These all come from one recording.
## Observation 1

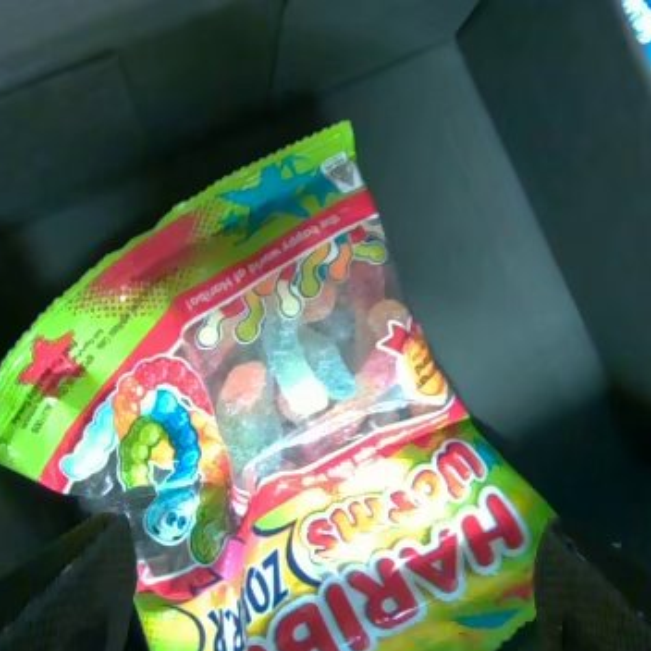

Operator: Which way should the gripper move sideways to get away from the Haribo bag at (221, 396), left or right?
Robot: right
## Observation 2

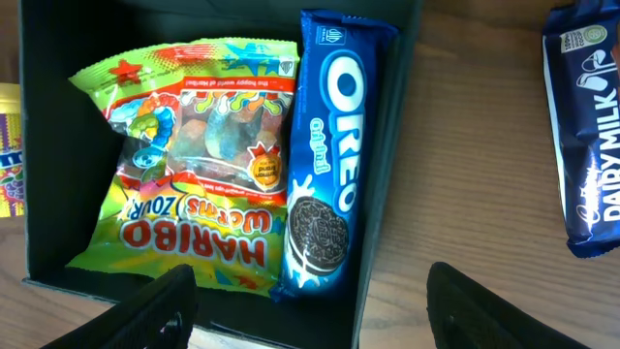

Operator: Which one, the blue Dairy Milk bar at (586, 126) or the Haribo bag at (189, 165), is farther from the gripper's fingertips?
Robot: the blue Dairy Milk bar
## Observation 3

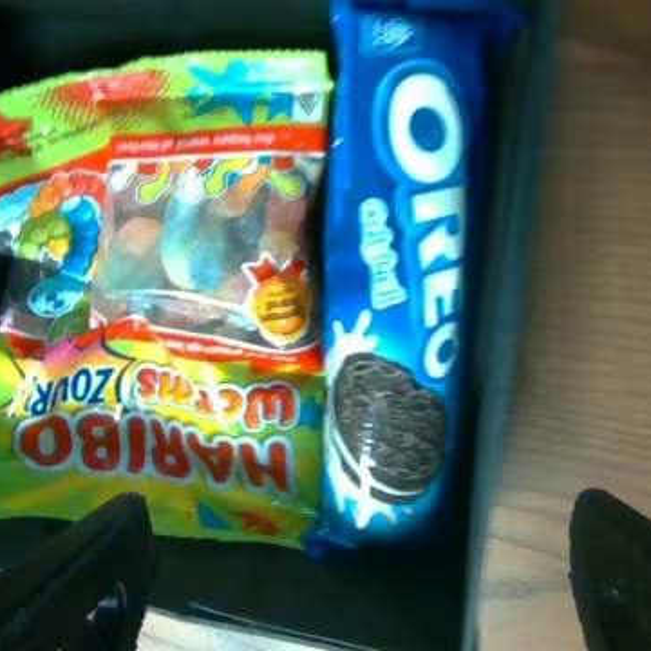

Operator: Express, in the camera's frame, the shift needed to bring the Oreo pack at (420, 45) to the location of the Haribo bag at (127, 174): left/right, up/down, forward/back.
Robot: left by 9.2 cm; down by 2.7 cm; forward by 3.1 cm
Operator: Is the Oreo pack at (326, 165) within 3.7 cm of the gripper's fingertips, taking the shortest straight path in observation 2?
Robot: no
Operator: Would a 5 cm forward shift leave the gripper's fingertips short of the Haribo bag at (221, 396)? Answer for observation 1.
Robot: yes
